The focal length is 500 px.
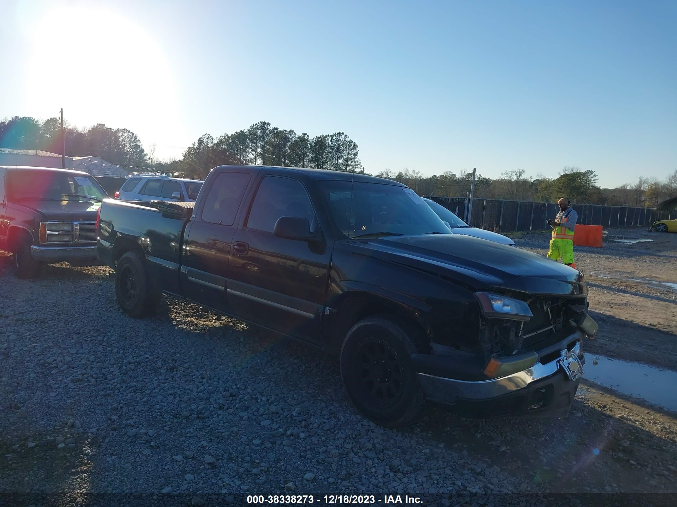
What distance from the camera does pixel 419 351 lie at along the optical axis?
3523 millimetres

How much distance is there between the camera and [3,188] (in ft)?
30.5

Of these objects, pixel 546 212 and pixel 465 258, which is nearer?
pixel 465 258

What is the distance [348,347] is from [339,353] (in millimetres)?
311

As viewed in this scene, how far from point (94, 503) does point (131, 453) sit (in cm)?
54

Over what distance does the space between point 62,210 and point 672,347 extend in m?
9.84

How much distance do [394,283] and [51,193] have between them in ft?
28.1

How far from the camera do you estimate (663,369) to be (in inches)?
220

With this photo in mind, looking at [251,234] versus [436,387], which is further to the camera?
[251,234]

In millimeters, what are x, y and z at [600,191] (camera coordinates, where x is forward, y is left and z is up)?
(51969, -27314, 6461)

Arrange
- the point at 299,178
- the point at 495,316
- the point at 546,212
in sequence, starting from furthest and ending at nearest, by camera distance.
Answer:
the point at 546,212, the point at 299,178, the point at 495,316

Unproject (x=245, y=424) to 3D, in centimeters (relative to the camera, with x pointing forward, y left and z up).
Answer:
(386, 72, -133)

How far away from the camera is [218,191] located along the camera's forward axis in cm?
545

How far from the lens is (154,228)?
6059mm

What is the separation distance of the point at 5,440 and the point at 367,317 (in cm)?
270

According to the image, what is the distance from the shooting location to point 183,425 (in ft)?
12.5

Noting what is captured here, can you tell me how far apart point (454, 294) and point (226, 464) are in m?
1.90

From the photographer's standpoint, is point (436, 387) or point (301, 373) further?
point (301, 373)

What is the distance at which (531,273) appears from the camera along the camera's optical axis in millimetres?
3646

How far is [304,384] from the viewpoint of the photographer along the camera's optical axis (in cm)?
467

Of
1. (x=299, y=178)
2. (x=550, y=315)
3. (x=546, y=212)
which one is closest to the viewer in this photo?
(x=550, y=315)

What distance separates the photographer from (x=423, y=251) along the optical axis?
3924 millimetres

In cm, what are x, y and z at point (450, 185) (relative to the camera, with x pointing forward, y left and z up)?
(3459, -779, 474)
